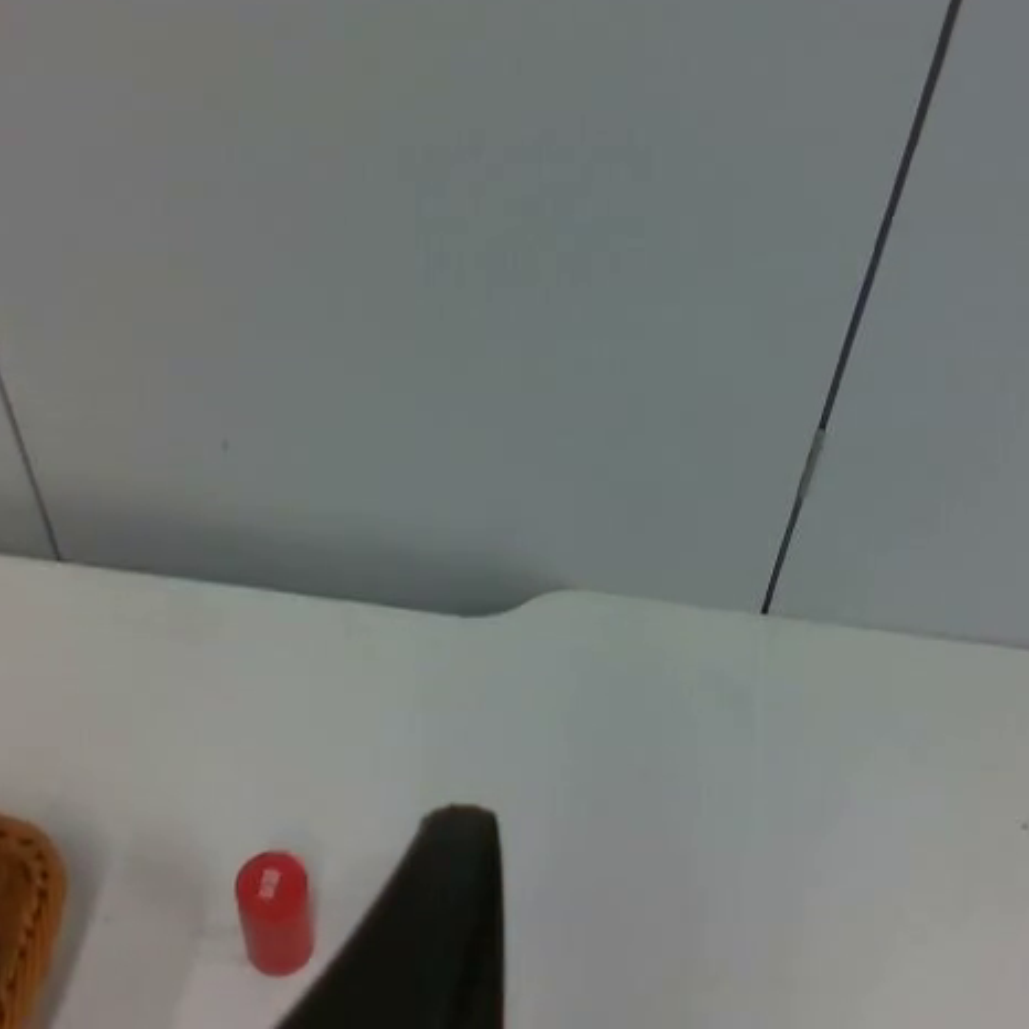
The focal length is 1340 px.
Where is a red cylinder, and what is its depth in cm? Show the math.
Position in the image: (274, 913)
Opposite edges: (239, 920), (311, 908)
Size in pixels = sqrt((311 - 239)^2 + (920 - 908)^2) = 73 px
Actual size ≈ 2.9 cm
Distance = focal length * actual size / size in pixels = 1340 * 2.9 / 73 = 53.2 cm
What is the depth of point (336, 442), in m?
0.680
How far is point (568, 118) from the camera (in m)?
0.520
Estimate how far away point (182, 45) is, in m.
0.518
